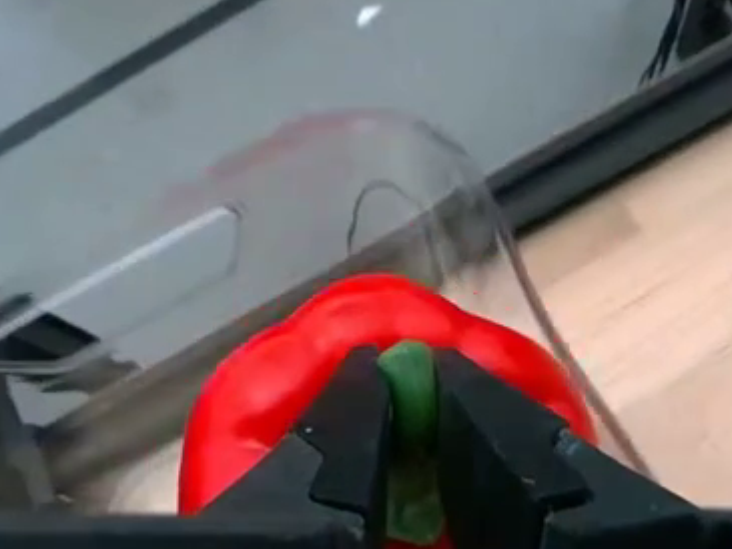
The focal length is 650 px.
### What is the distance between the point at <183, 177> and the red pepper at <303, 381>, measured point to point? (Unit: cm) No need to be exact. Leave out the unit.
131

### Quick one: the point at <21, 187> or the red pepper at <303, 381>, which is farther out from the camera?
point at <21, 187>

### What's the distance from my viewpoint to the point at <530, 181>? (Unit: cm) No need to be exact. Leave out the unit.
22

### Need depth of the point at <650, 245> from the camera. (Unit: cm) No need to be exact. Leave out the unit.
22

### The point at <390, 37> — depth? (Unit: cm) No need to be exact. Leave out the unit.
135

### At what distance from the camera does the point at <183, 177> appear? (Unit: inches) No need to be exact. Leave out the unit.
53

